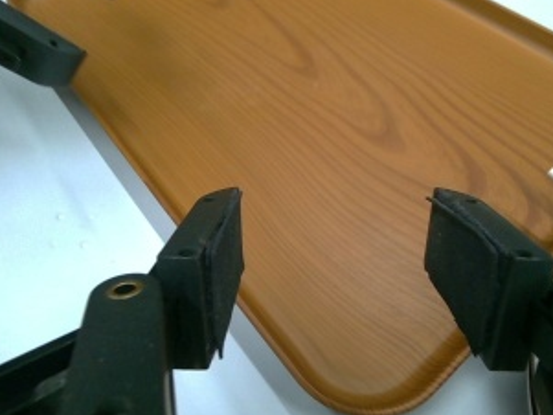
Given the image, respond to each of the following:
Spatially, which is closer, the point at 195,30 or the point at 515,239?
the point at 515,239

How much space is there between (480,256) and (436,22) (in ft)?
0.83

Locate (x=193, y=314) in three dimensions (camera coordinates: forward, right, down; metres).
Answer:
(0.073, -0.015, 0.019)

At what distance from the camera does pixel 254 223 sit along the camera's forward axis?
19.0cm

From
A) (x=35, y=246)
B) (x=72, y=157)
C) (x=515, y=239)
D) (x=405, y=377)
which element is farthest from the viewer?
(x=72, y=157)

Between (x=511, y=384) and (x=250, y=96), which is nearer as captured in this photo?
(x=511, y=384)

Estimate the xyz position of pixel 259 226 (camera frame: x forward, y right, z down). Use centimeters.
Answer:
(18.9, -0.7, 0.9)

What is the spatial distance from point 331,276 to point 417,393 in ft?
0.19

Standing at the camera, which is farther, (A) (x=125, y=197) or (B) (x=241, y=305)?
(A) (x=125, y=197)

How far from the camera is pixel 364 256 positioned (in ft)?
0.58

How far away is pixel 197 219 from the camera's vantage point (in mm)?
87

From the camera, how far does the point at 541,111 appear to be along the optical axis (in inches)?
8.82

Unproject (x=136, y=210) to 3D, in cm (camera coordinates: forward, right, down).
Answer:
(19.9, -6.8, 0.1)

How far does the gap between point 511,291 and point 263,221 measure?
0.13 metres

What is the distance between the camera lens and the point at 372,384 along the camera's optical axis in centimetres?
14.8

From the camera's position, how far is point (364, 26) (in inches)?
10.87

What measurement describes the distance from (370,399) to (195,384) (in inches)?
2.58

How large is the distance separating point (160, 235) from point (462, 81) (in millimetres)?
199

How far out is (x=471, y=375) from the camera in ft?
0.50

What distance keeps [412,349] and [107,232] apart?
0.476ft

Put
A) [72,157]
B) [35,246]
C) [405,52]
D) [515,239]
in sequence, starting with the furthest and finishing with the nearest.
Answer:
[405,52]
[72,157]
[35,246]
[515,239]

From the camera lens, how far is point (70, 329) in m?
0.17

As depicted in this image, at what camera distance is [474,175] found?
0.658ft
